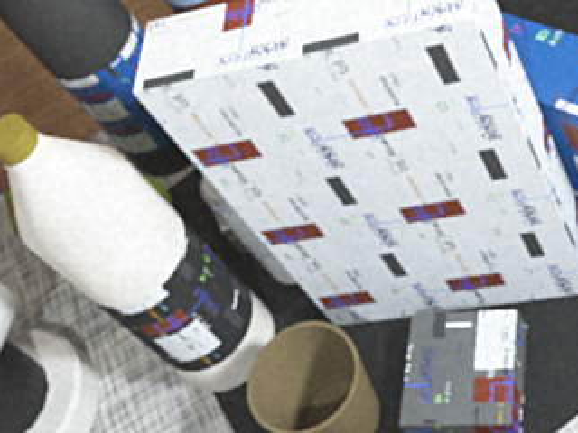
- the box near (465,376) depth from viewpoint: 793 millimeters
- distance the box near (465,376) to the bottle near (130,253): 254 millimeters
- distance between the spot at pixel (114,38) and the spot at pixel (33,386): 298 millimeters
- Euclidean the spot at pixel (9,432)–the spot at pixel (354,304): 303 millimeters
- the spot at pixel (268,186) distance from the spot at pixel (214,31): 123 millimeters
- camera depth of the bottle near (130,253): 755 millimeters
